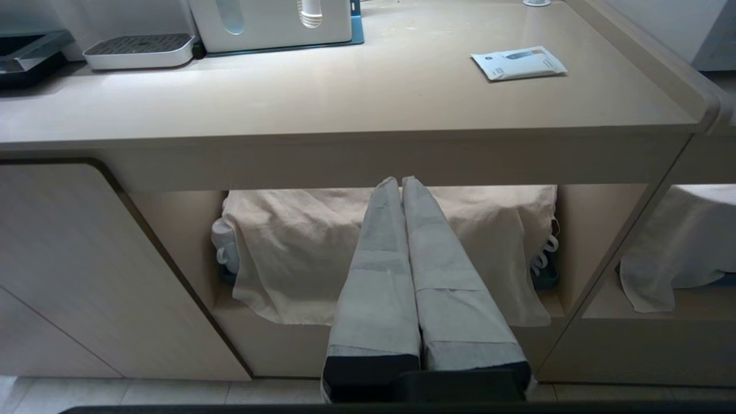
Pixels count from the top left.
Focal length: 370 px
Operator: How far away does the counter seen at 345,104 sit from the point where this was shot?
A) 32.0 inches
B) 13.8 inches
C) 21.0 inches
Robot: C
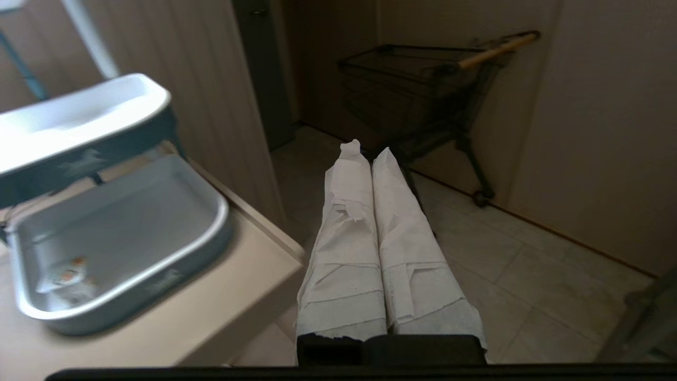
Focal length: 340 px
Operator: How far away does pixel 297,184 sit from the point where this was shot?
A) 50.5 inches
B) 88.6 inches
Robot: B
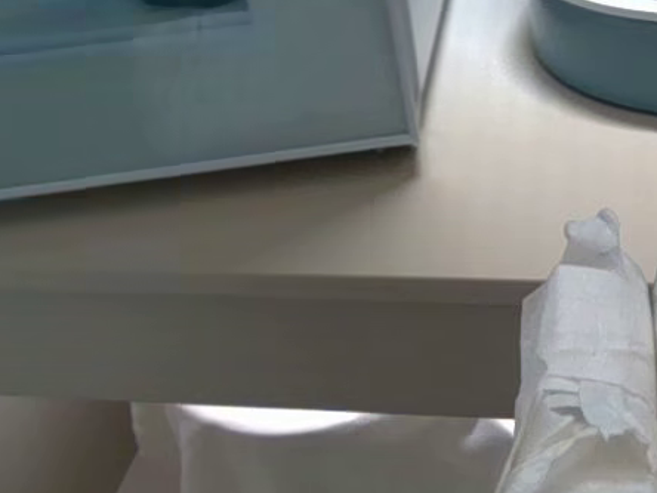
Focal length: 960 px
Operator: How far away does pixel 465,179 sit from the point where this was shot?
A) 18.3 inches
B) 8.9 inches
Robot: A
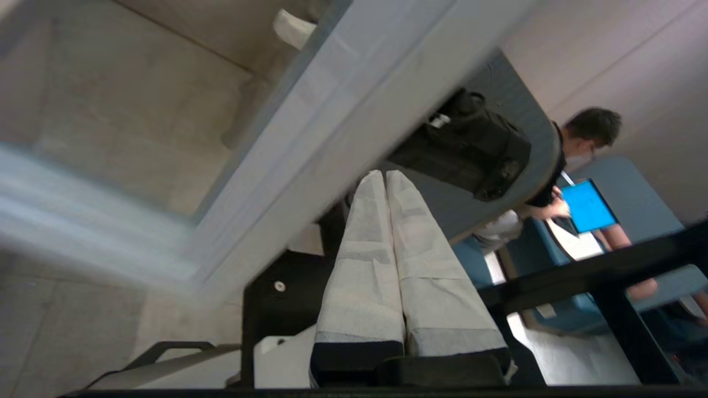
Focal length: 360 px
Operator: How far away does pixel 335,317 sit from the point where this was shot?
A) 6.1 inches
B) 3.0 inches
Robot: B
